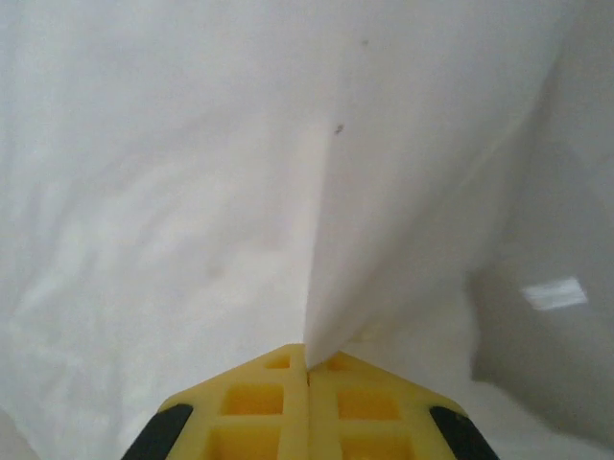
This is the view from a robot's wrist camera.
[request] Which is at less depth: the surface at (121, 321) or the surface at (257, 215)?
1. the surface at (257, 215)
2. the surface at (121, 321)
[reply] 1
[request] What's the z-distance of the surface at (81, 301) from the camera?
1. 38 centimeters
2. 17 centimeters
3. 25 centimeters
[reply] 3
[request] Is it the surface at (61, 385) or the surface at (165, 314) that's farther from the camera?
1. the surface at (61, 385)
2. the surface at (165, 314)
[reply] 1
[request] Report the depth value at the surface at (17, 88).
1. 48 centimeters
2. 21 centimeters
3. 14 centimeters
4. 32 centimeters
[reply] 2
[request] distance from the surface at (81, 301) to the surface at (165, 314)?
1. 4 centimeters
2. 8 centimeters
[reply] 2
[request] Say the depth of the surface at (421, 156).
1. 24 centimeters
2. 13 centimeters
3. 43 centimeters
4. 7 centimeters
[reply] 2
[request] how far apart the surface at (257, 215) and the surface at (121, 321)
1. 7 centimeters
2. 14 centimeters
[reply] 2
